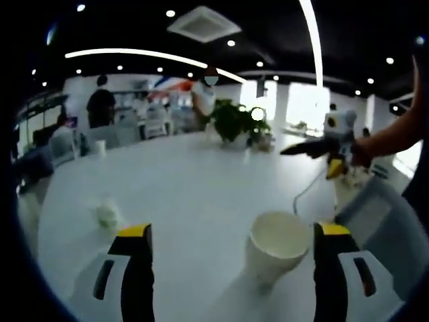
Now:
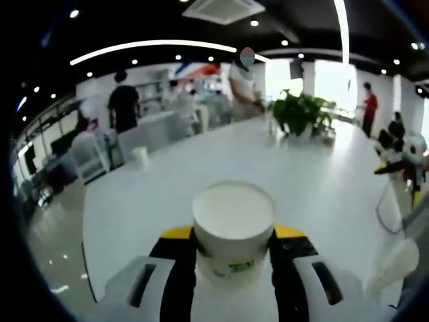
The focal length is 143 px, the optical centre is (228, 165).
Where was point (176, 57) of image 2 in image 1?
[158, 69]
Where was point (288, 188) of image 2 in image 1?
[193, 176]
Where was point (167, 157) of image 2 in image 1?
[119, 152]
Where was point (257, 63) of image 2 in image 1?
[234, 83]
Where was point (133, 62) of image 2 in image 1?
[118, 67]
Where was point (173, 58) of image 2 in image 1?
[155, 69]
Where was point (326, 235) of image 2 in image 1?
[206, 211]
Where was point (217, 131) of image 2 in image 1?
[168, 138]
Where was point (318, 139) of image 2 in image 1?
[255, 146]
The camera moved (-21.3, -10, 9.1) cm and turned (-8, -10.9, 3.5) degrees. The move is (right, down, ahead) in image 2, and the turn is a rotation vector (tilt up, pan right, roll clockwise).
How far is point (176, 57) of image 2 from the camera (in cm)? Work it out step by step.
Same point in image 1: (158, 69)
Lens distortion: too large to triangulate
Depth by eye ≈ 358.8 cm
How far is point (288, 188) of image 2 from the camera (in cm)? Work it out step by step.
Same point in image 1: (193, 176)
Lens distortion: too large to triangulate
Depth by eye ≈ 41.1 cm
